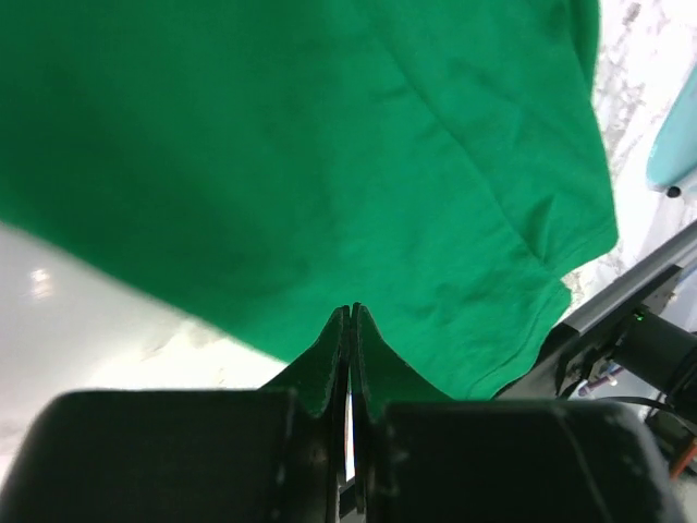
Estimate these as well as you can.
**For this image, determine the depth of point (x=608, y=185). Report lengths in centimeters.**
Approx. 25.3 centimeters

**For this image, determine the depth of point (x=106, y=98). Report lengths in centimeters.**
Approx. 10.4 centimeters

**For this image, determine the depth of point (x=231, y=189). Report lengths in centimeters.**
Approx. 13.3 centimeters

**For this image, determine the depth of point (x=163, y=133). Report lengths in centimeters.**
Approx. 11.5 centimeters

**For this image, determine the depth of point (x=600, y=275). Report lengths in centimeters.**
Approx. 35.3 centimeters

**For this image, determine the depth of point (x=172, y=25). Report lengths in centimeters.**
Approx. 10.4 centimeters

